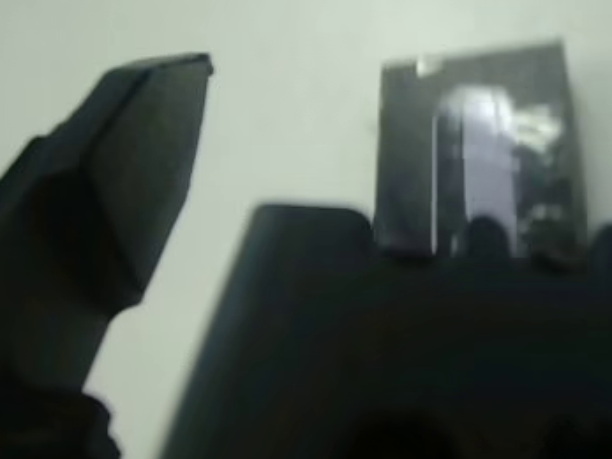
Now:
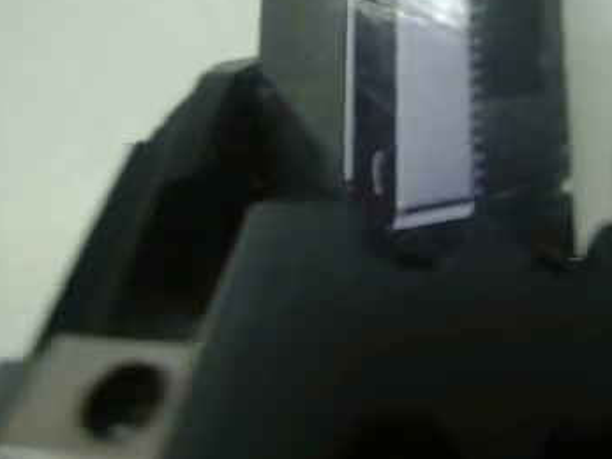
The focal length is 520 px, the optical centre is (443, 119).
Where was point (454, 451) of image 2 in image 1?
on the gripper
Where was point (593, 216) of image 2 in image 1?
out of view
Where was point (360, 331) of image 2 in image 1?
on the gripper
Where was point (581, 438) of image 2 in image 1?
on the gripper
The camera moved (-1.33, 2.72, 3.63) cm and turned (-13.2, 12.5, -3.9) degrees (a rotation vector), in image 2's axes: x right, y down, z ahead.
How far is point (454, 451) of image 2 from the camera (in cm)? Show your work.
Same point in image 1: it moves with the camera, so can't triangulate
Depth by eye ≈ 3.9 cm
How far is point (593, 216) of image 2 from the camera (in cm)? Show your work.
Same point in image 1: out of view, so can't triangulate
Depth by eye ≈ 10.9 cm
